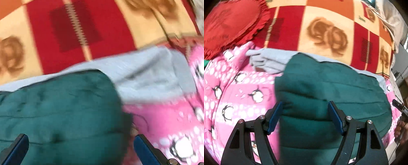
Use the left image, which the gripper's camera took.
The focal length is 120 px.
the point at <52, 35> range from camera = 12.7 inches
the green garment at <42, 110> range from camera = 6.8 inches
the grey garment at <149, 75> range from camera = 11.4 inches
